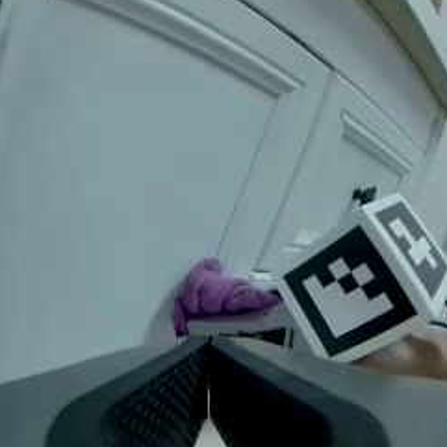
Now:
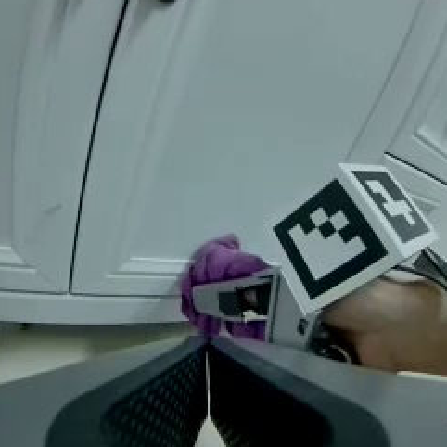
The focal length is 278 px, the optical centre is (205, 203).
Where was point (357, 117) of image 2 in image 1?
[204, 250]
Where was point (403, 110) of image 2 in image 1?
[265, 229]
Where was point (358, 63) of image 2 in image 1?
[190, 200]
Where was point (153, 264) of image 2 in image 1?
hidden
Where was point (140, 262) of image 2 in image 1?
hidden
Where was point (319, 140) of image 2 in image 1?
[161, 279]
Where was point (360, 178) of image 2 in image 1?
moved
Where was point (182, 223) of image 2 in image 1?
[30, 366]
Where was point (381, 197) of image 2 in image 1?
moved
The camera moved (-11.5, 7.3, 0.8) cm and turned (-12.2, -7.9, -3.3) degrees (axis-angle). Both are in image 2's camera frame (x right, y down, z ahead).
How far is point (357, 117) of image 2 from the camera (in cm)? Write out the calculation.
In image 1: (204, 250)
Lens distortion: too large to triangulate
Depth ≈ 24.7 cm
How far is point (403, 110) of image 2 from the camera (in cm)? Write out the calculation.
In image 1: (265, 229)
Lens distortion: too large to triangulate
Depth ≈ 25.5 cm
